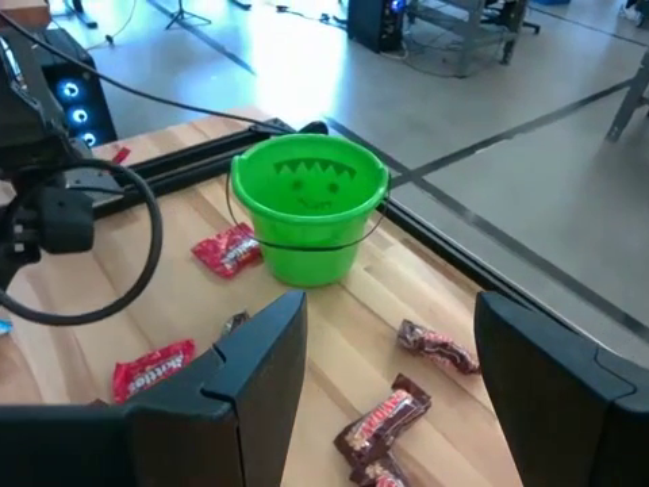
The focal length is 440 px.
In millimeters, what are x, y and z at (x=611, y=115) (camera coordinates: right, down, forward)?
(1990, -887, 2866)

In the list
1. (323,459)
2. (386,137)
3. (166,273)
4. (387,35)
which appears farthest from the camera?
(387,35)

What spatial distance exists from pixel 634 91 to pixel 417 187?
1551 millimetres

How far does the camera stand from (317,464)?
1.260ft

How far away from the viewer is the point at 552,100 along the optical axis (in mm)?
3028

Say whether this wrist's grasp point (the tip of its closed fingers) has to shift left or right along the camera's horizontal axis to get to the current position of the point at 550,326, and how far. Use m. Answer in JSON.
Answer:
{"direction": "right", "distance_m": 0.025}

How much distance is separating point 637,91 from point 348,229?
9.390 feet

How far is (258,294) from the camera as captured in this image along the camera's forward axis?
527 mm

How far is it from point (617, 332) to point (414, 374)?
147.9cm

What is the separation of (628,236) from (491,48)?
2419mm

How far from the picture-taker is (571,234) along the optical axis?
1944mm

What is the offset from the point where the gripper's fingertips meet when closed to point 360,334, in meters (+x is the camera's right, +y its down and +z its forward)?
(0.021, 0.083, 0.378)

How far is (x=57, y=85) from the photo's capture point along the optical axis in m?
1.90

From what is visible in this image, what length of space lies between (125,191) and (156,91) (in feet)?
8.37

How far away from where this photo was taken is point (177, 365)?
0.43 meters

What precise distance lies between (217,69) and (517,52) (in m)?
2.58

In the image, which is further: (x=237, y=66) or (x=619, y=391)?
(x=237, y=66)

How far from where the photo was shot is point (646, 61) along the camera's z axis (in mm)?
2330

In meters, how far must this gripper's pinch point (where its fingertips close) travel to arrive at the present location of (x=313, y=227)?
0.33

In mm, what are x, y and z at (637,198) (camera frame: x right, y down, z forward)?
(1648, -239, 2170)

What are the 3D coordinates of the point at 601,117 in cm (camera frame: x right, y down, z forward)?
(189.9, -87.0, 285.1)

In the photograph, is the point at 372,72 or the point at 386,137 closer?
the point at 386,137

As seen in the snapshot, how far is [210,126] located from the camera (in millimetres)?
812

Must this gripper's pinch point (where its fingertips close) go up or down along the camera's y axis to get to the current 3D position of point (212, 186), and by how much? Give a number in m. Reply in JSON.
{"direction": "up", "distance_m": 0.106}

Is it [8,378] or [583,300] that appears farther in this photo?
[583,300]

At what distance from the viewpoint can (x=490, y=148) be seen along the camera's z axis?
2.50 metres

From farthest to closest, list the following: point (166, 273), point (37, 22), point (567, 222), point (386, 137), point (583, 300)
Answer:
point (386, 137) > point (567, 222) > point (583, 300) > point (37, 22) > point (166, 273)
